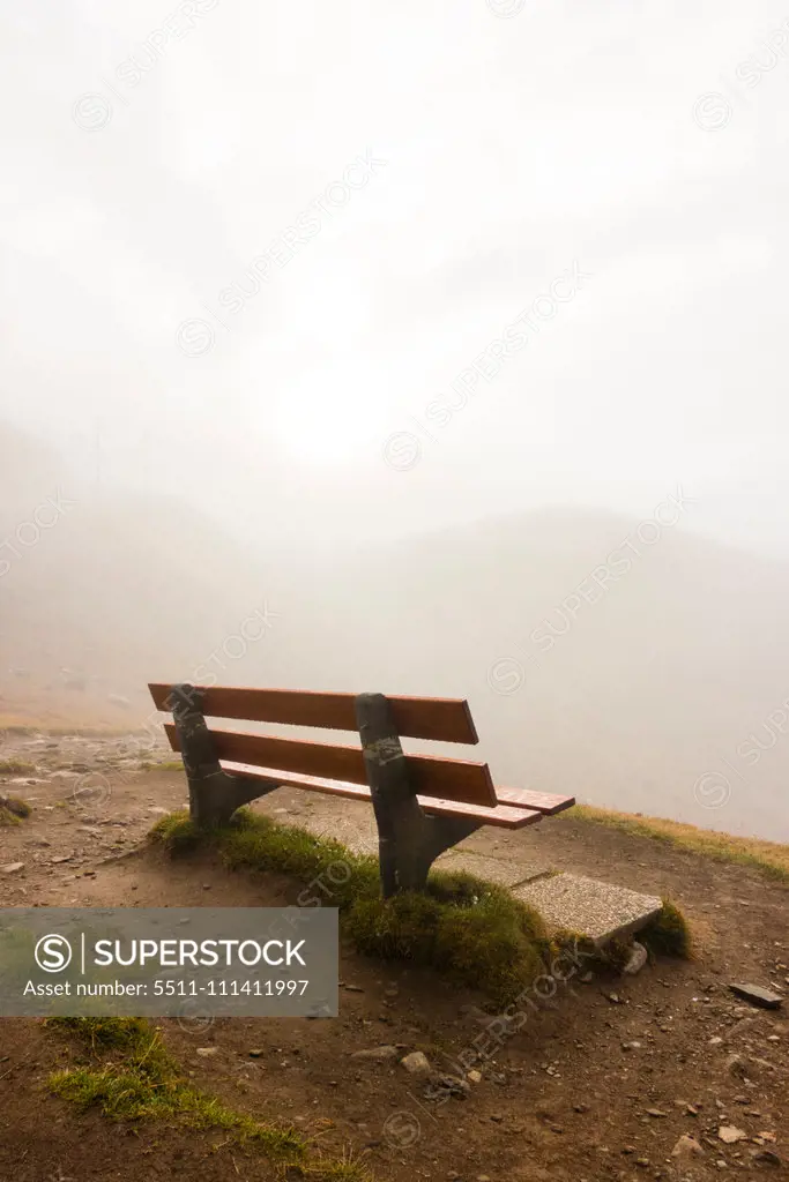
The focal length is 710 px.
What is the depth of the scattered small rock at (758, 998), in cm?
404.3
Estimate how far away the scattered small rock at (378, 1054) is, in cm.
309.8
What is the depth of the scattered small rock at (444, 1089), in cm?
291.4
